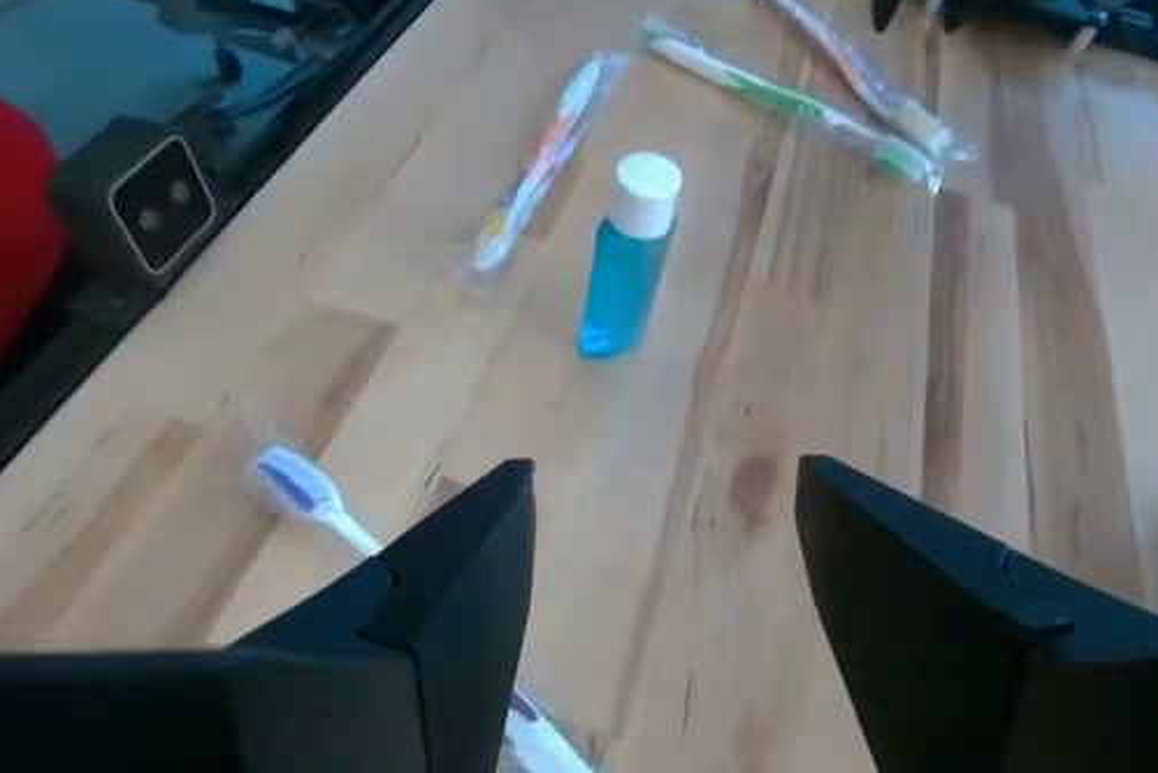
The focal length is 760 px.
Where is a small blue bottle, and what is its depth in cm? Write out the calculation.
Location: (634, 230)
Endpoints: (595, 249), (663, 266)
Span in pixels = √((663 - 595)² + (266 - 249)²) = 70 px
Real span ≈ 2.5 cm
Distance from the camera = focal length · real span / span in pixels = 760 · 2.5 / 70 = 27.1 cm
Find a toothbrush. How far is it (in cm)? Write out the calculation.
Location: (899, 156)
Endpoints: (642, 29), (931, 173)
Span in pixels = √((931 - 642)² + (173 - 29)²) = 323 px
Real span ≈ 18.8 cm
Distance from the camera = focal length · real span / span in pixels = 760 · 18.8 / 323 = 44.2 cm
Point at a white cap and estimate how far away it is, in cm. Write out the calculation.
Location: (650, 179)
Endpoints: (638, 238), (652, 153)
Span in pixels = √((652 - 638)² + (238 - 153)²) = 86 px
Real span ≈ 2.9 cm
Distance from the camera = focal length · real span / span in pixels = 760 · 2.9 / 86 = 25.6 cm
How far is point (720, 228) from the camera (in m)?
0.372
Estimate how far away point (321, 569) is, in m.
0.248
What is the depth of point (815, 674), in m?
0.249
